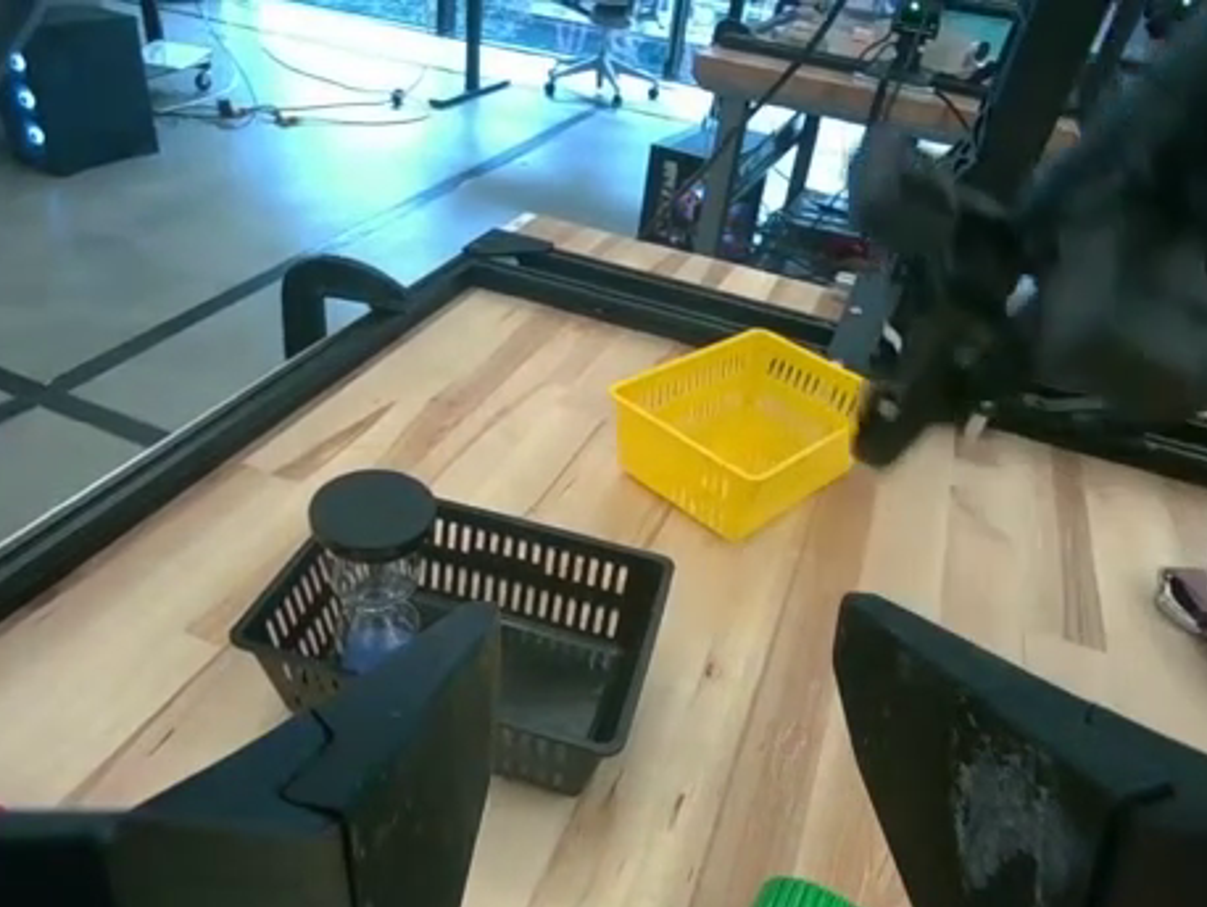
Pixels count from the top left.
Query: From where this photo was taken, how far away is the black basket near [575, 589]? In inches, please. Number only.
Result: 15.7
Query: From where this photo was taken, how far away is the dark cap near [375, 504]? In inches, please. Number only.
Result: 12.5
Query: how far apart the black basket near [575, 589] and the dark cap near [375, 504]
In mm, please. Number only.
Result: 116
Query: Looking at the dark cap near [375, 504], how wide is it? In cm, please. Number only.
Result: 4.4
